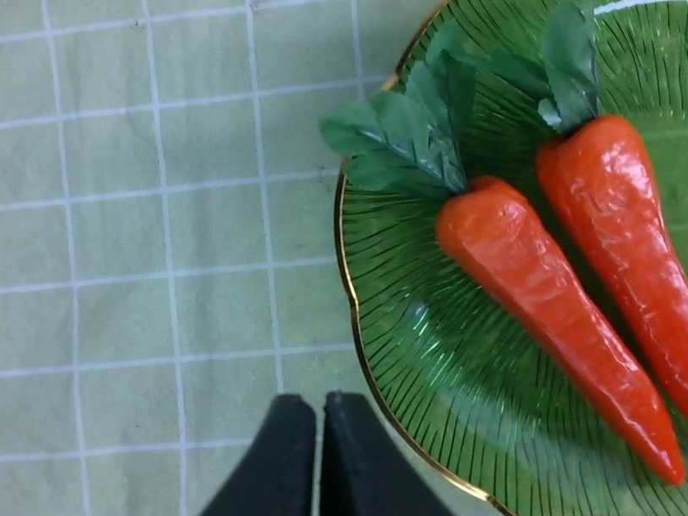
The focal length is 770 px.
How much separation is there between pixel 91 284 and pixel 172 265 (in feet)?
0.132

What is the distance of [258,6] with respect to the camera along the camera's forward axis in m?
0.349

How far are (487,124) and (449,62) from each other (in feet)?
0.114

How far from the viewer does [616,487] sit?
1.033 feet

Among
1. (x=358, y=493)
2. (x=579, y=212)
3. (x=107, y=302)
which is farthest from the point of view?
(x=107, y=302)

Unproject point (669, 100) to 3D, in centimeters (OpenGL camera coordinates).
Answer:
(13.4, 6.5, -32.6)

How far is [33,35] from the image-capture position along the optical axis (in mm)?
361

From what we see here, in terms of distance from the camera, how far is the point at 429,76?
309 mm

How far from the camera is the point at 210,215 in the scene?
1.145 feet

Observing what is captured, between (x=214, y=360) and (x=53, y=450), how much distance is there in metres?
0.089

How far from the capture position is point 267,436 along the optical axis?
0.327 ft

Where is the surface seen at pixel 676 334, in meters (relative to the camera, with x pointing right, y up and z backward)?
(0.125, -0.029, -0.298)

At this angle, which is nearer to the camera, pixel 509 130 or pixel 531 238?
pixel 531 238

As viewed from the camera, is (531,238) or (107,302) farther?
(107,302)

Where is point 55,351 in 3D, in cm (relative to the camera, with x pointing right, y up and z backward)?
(-13.6, -4.4, -35.6)

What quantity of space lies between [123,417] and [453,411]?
0.151m

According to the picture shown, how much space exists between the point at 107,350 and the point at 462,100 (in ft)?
0.640

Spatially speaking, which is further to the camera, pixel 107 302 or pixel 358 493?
pixel 107 302

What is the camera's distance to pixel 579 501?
30.9 centimetres

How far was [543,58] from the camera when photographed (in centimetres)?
29.6

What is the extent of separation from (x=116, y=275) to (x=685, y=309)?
0.241 metres

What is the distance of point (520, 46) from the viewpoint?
0.304m

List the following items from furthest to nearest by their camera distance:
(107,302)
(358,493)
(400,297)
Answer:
1. (107,302)
2. (400,297)
3. (358,493)
